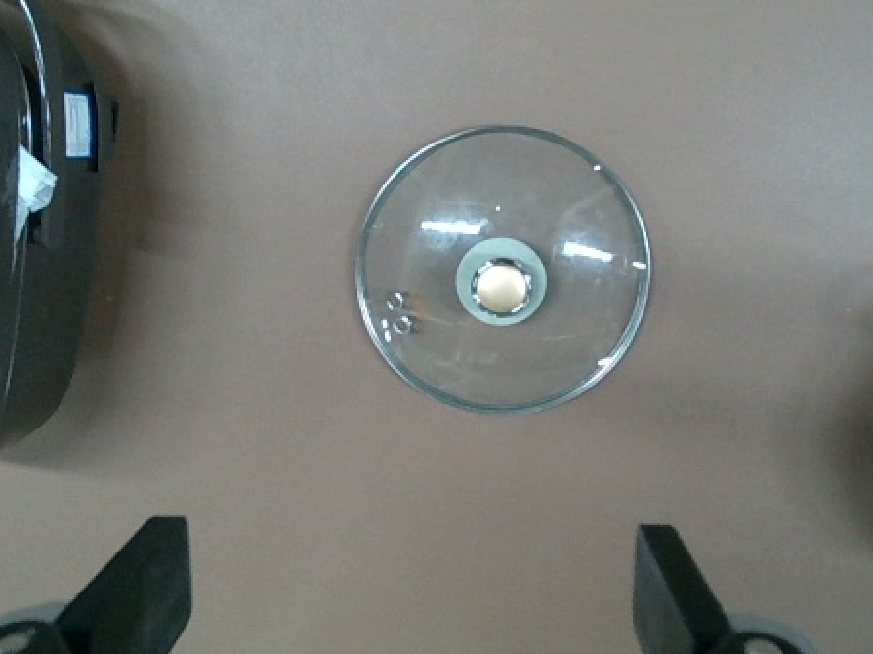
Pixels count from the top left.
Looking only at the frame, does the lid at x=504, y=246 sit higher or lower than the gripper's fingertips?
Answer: higher
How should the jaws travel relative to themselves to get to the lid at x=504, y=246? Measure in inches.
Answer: right 1.7 inches, up 2.0 inches and forward 17.2 inches
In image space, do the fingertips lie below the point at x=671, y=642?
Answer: no
